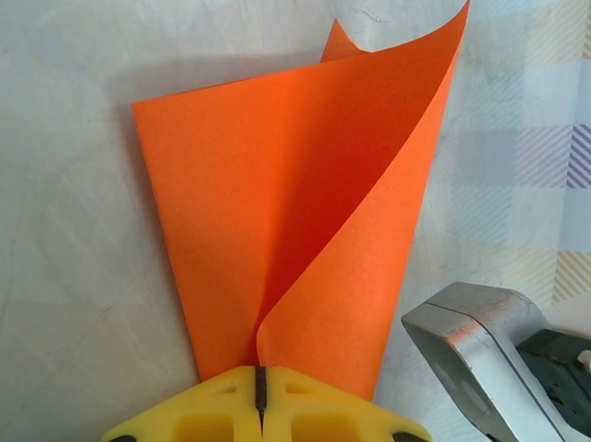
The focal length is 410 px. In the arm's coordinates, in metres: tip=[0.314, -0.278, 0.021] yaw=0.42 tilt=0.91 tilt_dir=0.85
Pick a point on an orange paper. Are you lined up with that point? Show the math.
Orange paper: pixel (289, 174)
Going straight down, the gripper lands at: (246, 383)
Error right in the image ≈ 0.003 m
Error up in the image ≈ 0.049 m
Image right, in the arm's axes = (cos(yaw), sin(yaw)) = (cos(0.42), sin(0.42)) = (0.913, 0.408)
Image up, in the arm's axes = (-sin(yaw), cos(yaw)) = (-0.408, 0.913)
Move = error right * image right + error up * image up = 0.003 * (0.913, 0.408) + 0.049 * (-0.408, 0.913) = (-0.017, 0.046) m
Goal = tip + move = (0.314, -0.278) + (-0.017, 0.046) = (0.297, -0.232) m
Distance to move = sqrt((-0.017)^2 + 0.046^2) = 0.049 m
Lined up (within 0.02 m)? 0.049 >= 0.02, so no
